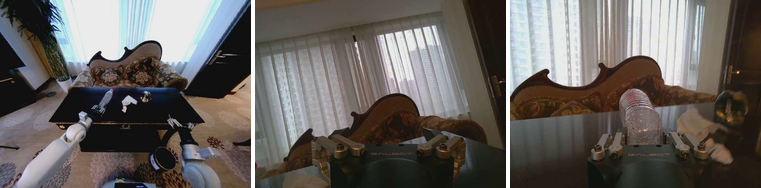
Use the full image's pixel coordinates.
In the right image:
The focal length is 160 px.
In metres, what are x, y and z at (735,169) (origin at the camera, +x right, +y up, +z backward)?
(0.171, -0.125, -0.262)

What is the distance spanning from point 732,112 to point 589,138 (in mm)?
414

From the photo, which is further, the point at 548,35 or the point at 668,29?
the point at 668,29

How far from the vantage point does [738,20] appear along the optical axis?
190.4cm

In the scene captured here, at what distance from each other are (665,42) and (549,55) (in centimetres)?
183.8

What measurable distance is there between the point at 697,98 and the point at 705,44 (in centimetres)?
133.3

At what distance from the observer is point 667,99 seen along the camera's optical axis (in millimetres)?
1690

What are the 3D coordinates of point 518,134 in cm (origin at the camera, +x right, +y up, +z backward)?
(-26.0, -8.6, -34.0)

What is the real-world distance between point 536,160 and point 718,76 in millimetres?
2346

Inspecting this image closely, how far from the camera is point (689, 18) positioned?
110.89 inches

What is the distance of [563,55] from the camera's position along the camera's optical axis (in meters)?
2.05

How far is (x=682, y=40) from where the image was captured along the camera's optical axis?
111.81 inches

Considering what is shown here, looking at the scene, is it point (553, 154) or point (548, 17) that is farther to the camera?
point (548, 17)

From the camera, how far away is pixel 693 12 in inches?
111.66

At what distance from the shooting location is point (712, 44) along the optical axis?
2.21 m

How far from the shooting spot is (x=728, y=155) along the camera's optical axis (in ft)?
0.92

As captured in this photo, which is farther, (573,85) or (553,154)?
(573,85)
